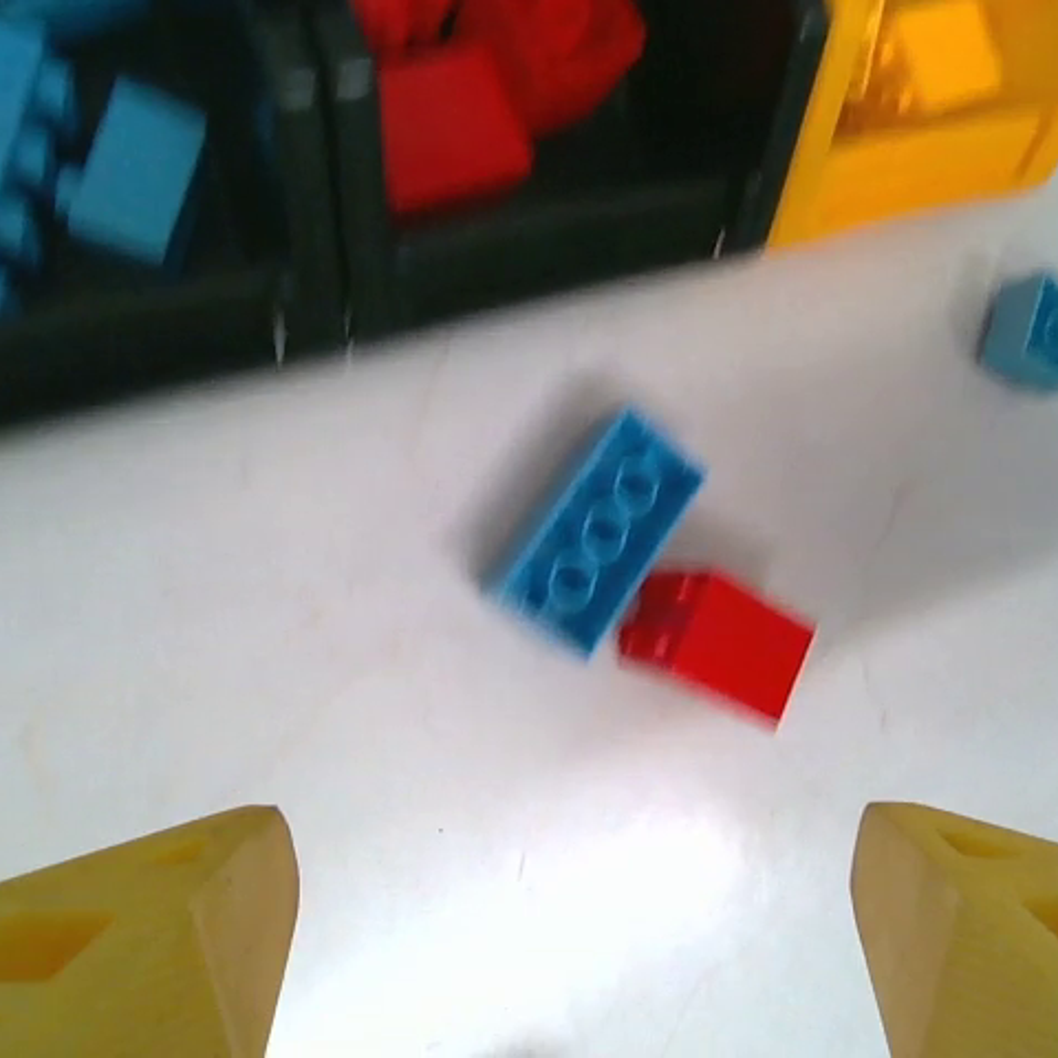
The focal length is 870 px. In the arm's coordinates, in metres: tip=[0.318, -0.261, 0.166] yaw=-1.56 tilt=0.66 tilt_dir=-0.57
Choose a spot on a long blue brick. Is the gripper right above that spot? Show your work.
Long blue brick: at (600, 532)
Where the gripper would land: (356, 706)
Gap right in the picture: about 0.062 m
Gap up in the picture: about 0.045 m
Picture right, in the arm's axes = (cos(yaw), sin(yaw)) = (cos(-1.56), sin(-1.56)) = (0.011, -1.000)
Picture up, in the arm's axes = (-sin(yaw), cos(yaw)) = (1.000, 0.011)
Move = gap right * picture right + gap up * picture up = 0.062 * (0.011, -1.000) + 0.045 * (1.000, 0.011) = (0.046, -0.062) m
New position = tip + move = (0.318, -0.261) + (0.046, -0.062) = (0.364, -0.323) m
Distance to move = sqrt(0.046^2 + (-0.062)^2) = 0.077 m
Lined up (within 0.02 m)? 0.077 >= 0.02, so no
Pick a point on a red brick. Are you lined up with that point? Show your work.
Red brick: at (717, 640)
Where the gripper would land: (356, 706)
Gap right in the picture: about 0.091 m
Gap up in the picture: about 0.016 m
Picture right, in the arm's axes = (cos(yaw), sin(yaw)) = (cos(-1.56), sin(-1.56)) = (0.011, -1.000)
Picture up, in the arm's axes = (-sin(yaw), cos(yaw)) = (1.000, 0.011)
Move = gap right * picture right + gap up * picture up = 0.091 * (0.011, -1.000) + 0.016 * (1.000, 0.011) = (0.017, -0.091) m
New position = tip + move = (0.318, -0.261) + (0.017, -0.091) = (0.335, -0.352) m
Distance to move = sqrt(0.017^2 + (-0.091)^2) = 0.093 m
Lined up (within 0.02 m)? 0.093 >= 0.02, so no
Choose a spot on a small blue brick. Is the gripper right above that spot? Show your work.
Small blue brick: at (1043, 331)
Where the gripper would land: (356, 706)
Gap right in the picture: about 0.229 m
Gap up in the picture: about 0.119 m
Picture right, in the arm's axes = (cos(yaw), sin(yaw)) = (cos(-1.56), sin(-1.56)) = (0.011, -1.000)
Picture up, in the arm's axes = (-sin(yaw), cos(yaw)) = (1.000, 0.011)
Move = gap right * picture right + gap up * picture up = 0.229 * (0.011, -1.000) + 0.119 * (1.000, 0.011) = (0.122, -0.228) m
New position = tip + move = (0.318, -0.261) + (0.122, -0.228) = (0.440, -0.489) m
Distance to move = sqrt(0.122^2 + (-0.228)^2) = 0.259 m
Lined up (within 0.02 m)? 0.259 >= 0.02, so no
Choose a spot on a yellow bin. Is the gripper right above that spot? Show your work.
Yellow bin: at (911, 175)
Where the gripper would land: (356, 706)
Gap right in the picture: about 0.153 m
Gap up in the picture: about 0.151 m
Picture right, in the arm's axes = (cos(yaw), sin(yaw)) = (cos(-1.56), sin(-1.56)) = (0.011, -1.000)
Picture up, in the arm's axes = (-sin(yaw), cos(yaw)) = (1.000, 0.011)
Move = gap right * picture right + gap up * picture up = 0.153 * (0.011, -1.000) + 0.151 * (1.000, 0.011) = (0.153, -0.151) m
New position = tip + move = (0.318, -0.261) + (0.153, -0.151) = (0.471, -0.412) m
Distance to move = sqrt(0.153^2 + (-0.151)^2) = 0.215 m
Lined up (within 0.02 m)? 0.215 >= 0.02, so no
